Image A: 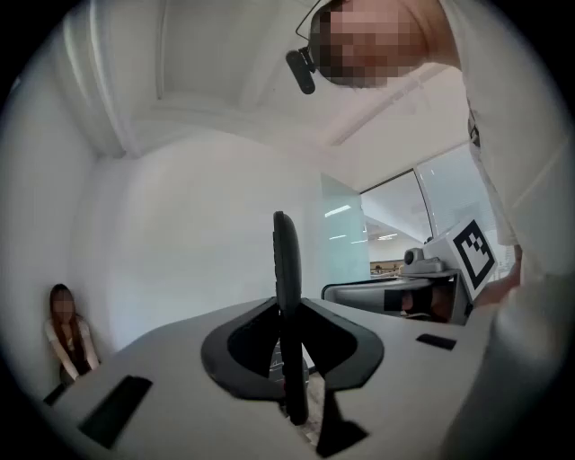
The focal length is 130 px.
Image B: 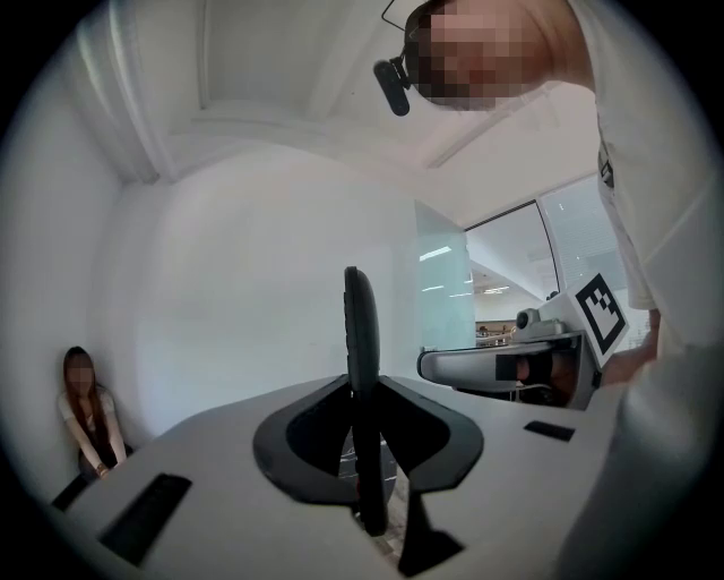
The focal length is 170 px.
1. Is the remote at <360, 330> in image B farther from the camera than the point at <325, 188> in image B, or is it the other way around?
point at <325, 188> in image B
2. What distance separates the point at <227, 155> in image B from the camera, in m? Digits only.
0.85
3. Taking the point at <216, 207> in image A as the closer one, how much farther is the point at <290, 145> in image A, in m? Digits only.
0.65
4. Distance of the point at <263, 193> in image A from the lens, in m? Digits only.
1.21
